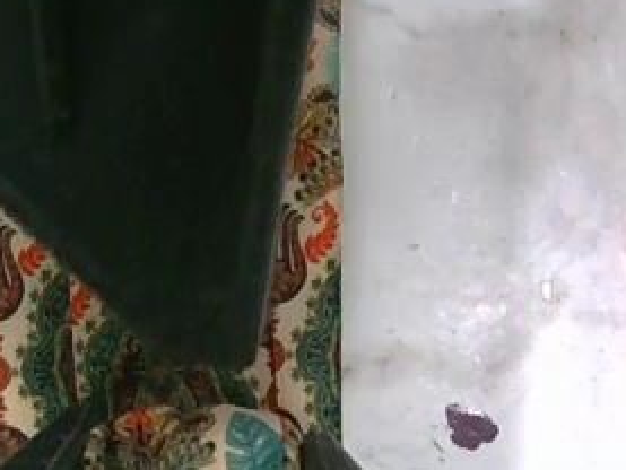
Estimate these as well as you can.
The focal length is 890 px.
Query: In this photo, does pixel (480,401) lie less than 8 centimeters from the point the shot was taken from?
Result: No
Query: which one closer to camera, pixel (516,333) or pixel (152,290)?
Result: Pixel (152,290)
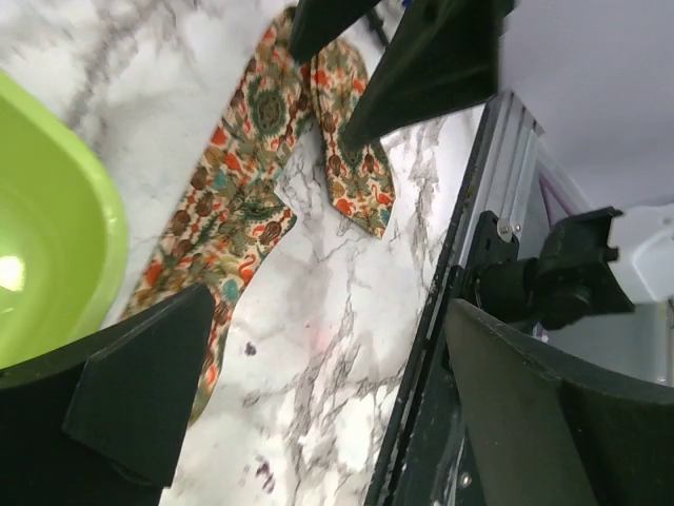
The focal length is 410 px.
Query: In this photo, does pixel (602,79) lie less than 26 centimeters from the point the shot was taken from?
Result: No
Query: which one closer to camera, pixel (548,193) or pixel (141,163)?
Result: Pixel (141,163)
